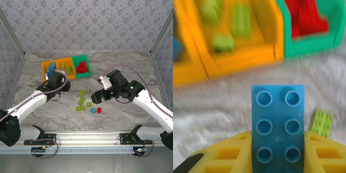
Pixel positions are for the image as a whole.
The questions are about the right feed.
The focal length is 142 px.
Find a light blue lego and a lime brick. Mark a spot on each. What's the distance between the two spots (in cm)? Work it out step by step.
Light blue lego: pixel (278, 123), depth: about 7.9 cm
Lime brick: pixel (321, 123), depth: about 23.9 cm
Offset in the image plane: about 8.8 cm
Depth offset = 23.9 - 7.9 = 16.0 cm
Distance = sqrt(offset in the image plane^2 + depth offset^2) = sqrt(8.8^2 + 16.0^2) = 18.3 cm
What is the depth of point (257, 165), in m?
0.08
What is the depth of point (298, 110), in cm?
7.9
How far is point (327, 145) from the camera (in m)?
0.07
